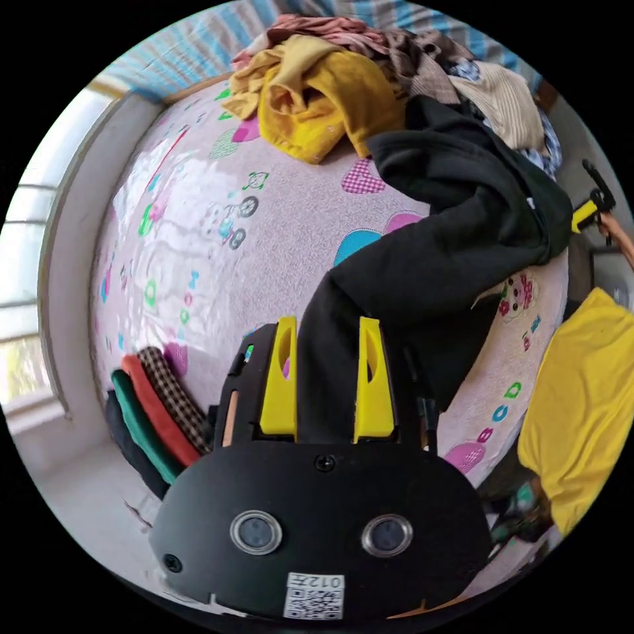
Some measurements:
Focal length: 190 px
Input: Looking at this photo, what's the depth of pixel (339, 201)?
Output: around 30.0 centimetres
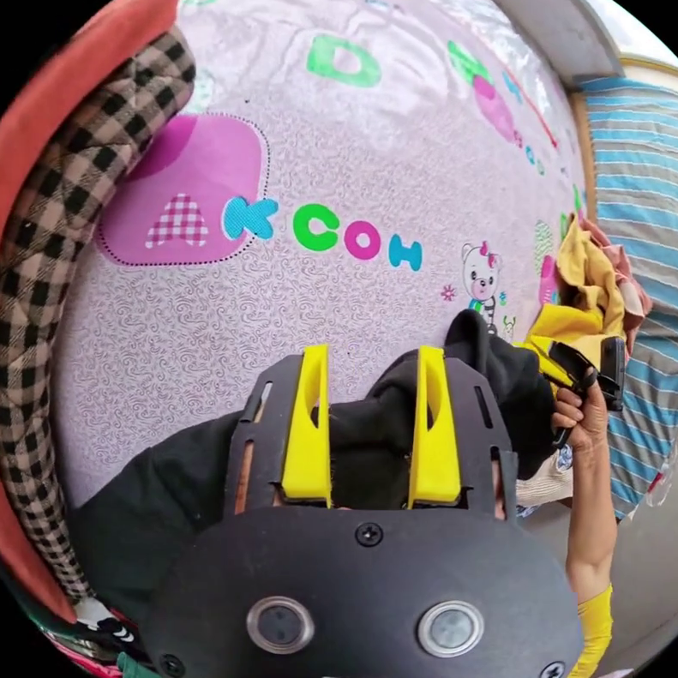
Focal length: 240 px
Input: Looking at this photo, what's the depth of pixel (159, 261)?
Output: around 13.9 centimetres
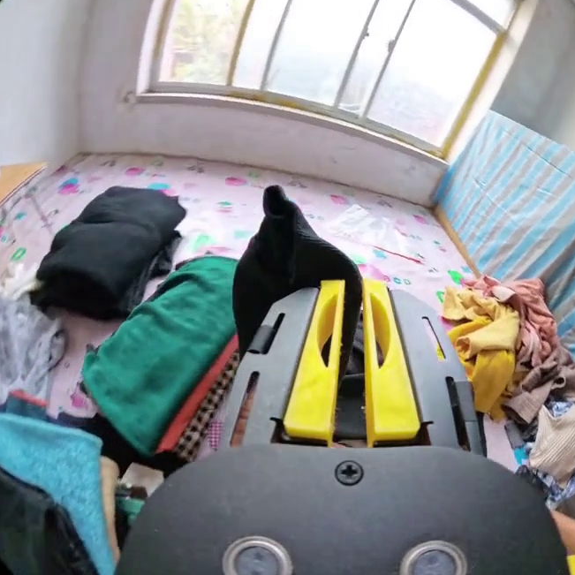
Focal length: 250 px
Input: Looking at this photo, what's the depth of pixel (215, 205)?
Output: around 128.6 centimetres
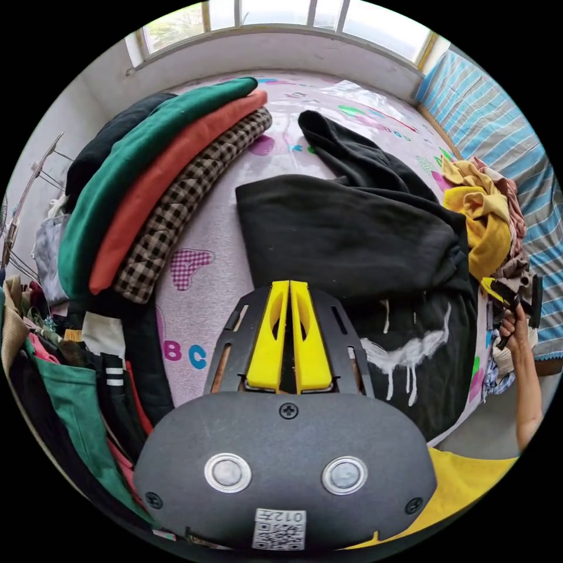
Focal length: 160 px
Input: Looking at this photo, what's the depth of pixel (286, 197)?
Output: around 25.7 centimetres
